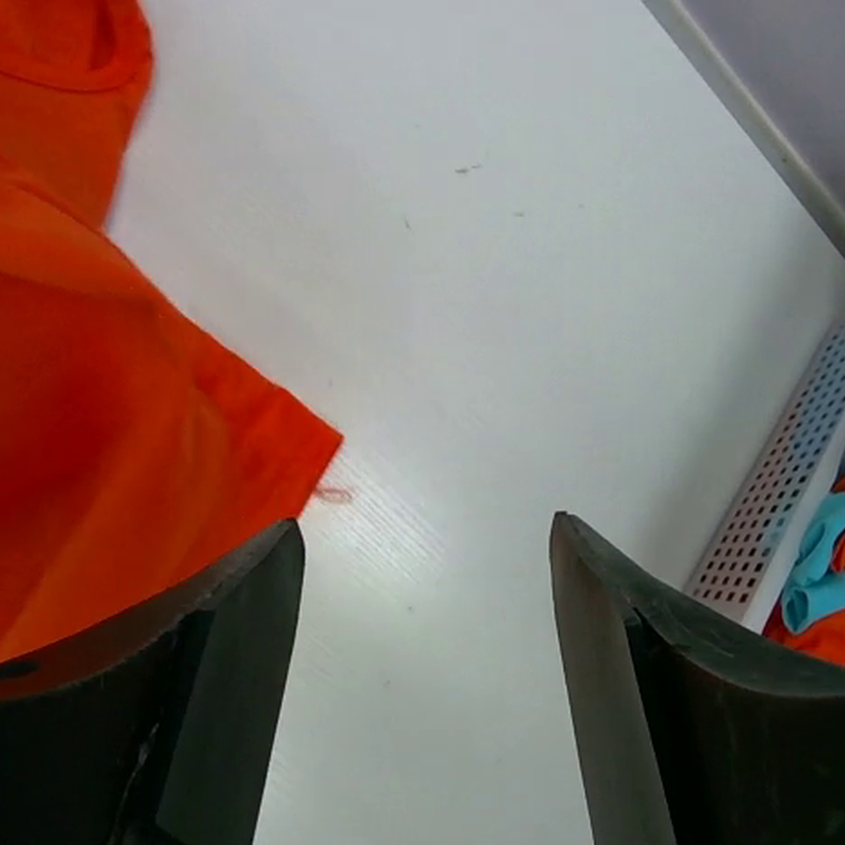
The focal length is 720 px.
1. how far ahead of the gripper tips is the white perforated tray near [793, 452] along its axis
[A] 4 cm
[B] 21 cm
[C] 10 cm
B
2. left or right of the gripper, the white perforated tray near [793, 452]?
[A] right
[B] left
A
